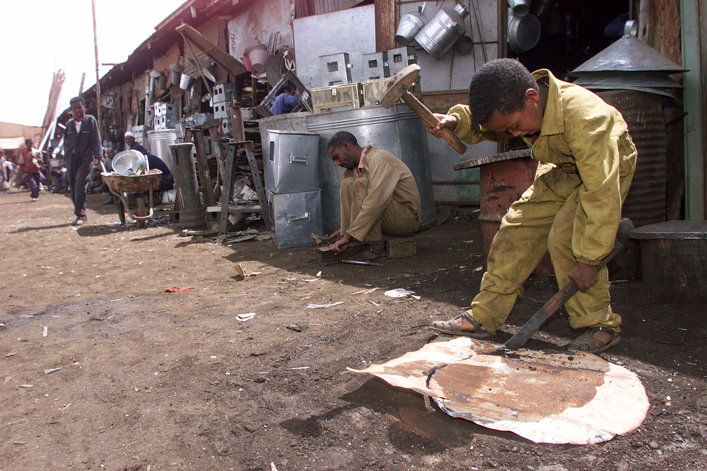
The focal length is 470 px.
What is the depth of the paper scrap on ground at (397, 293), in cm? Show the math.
Edge pixels: (384, 293), (413, 291)
Real span ≈ 22.7 cm
Apparent span = √((413 − 384)² + (293 − 291)²) = 29 px
Distance from the camera = focal length × real span ÷ apparent span = 470 × 22.7 ÷ 29 = 367.9 cm
